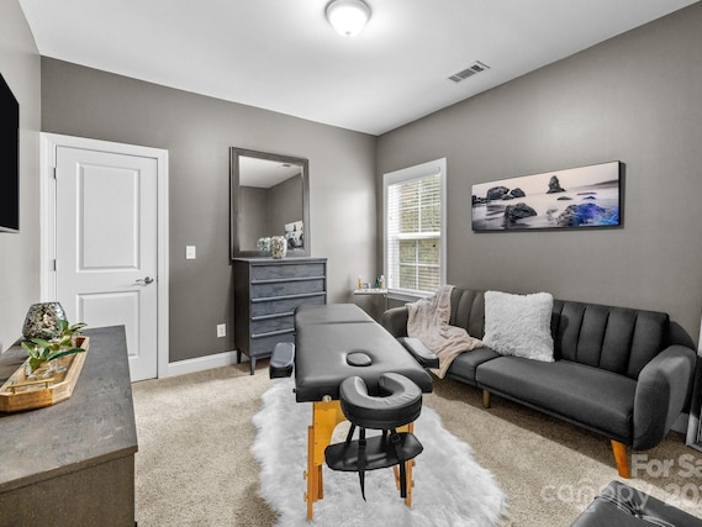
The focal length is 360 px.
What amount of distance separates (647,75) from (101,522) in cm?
358

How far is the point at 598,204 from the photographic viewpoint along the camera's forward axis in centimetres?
260

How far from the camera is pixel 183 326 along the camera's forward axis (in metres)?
3.56

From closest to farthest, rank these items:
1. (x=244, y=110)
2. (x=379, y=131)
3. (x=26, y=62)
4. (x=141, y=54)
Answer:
(x=26, y=62) < (x=141, y=54) < (x=244, y=110) < (x=379, y=131)

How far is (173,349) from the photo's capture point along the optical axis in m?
3.51

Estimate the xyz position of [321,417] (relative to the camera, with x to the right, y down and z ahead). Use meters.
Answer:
(-0.12, 0.64, 1.49)

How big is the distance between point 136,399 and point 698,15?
4814mm

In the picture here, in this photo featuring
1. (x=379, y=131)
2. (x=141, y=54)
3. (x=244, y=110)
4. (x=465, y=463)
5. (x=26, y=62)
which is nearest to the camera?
(x=465, y=463)

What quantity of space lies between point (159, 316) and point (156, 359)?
1.34ft

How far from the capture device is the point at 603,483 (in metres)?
1.82

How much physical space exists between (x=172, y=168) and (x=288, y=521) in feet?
10.2

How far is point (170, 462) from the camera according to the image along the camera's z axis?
2115 mm

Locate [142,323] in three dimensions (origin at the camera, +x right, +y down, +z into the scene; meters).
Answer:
(-1.90, 0.55, 3.35)

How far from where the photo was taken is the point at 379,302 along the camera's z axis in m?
4.79

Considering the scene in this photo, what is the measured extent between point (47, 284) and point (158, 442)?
1661 mm

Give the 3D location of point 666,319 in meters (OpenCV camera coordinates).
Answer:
(2.07, 0.36, 2.27)

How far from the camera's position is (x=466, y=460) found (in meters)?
2.01

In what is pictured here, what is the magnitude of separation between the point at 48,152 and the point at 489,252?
3.87 m

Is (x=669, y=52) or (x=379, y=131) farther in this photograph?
(x=379, y=131)

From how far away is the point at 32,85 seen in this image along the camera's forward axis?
263 cm

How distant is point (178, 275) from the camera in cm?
352

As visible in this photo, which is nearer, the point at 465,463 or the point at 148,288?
the point at 465,463

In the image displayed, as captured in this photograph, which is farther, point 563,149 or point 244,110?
point 244,110
